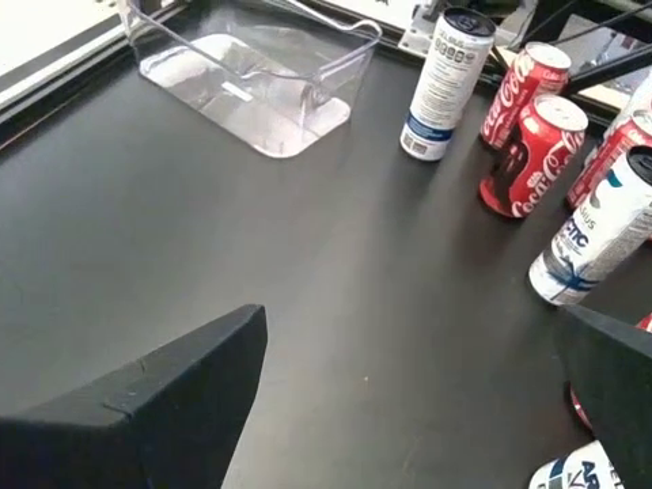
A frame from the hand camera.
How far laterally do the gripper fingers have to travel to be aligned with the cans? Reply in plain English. Roughly 170 millimeters right.
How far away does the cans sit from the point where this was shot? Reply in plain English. It's about 346 millimeters away.
